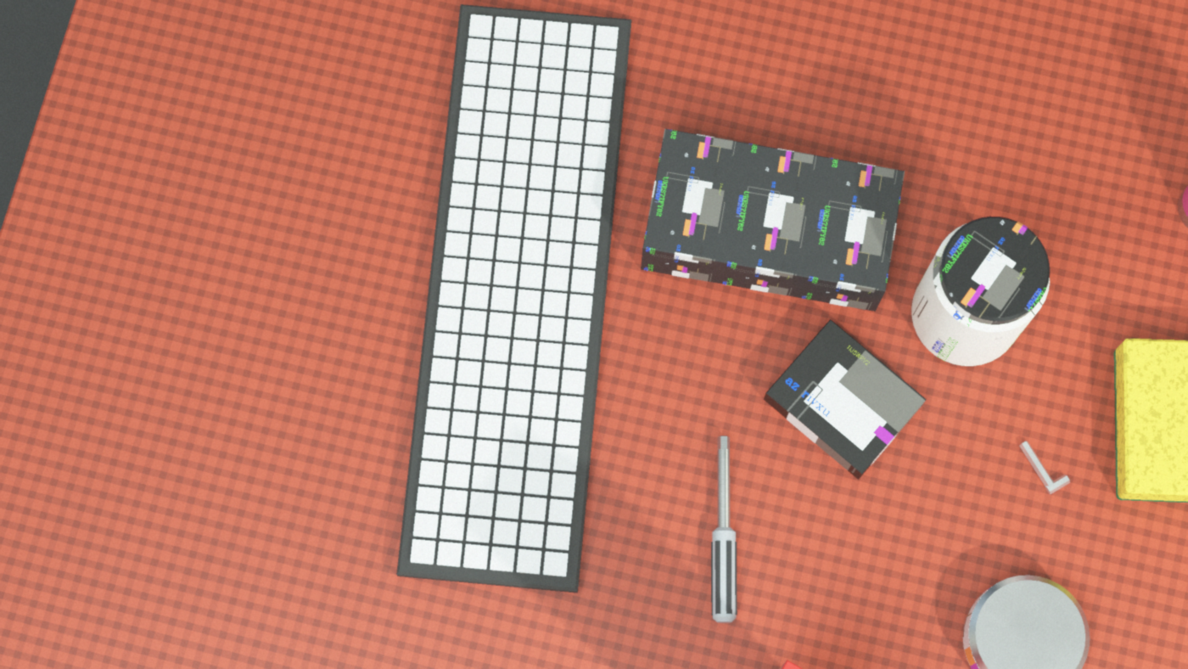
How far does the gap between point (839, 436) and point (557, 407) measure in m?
0.20

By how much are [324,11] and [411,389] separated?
0.30 metres

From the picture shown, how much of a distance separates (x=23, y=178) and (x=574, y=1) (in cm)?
43.5

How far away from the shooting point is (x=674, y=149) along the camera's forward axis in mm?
1695

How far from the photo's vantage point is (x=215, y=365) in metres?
1.72

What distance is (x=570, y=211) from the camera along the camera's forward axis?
173.0 cm

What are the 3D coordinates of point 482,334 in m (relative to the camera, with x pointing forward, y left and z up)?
(1.712, 0.081, 0.000)

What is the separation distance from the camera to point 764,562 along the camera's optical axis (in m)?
1.69

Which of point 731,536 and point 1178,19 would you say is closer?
point 731,536

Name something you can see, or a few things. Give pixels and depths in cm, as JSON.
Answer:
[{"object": "hex key", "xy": [1042, 470], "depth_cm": 169.8}, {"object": "box", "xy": [772, 220], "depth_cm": 168.3}]

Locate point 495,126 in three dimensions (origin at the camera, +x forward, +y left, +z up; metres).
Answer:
(1.745, 0.073, 0.154)

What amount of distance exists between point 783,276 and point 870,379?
9.8 centimetres

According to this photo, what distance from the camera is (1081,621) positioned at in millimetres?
1645

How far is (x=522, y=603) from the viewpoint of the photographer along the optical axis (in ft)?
5.51

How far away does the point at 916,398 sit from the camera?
1690mm

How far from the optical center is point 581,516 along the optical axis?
1.68 m
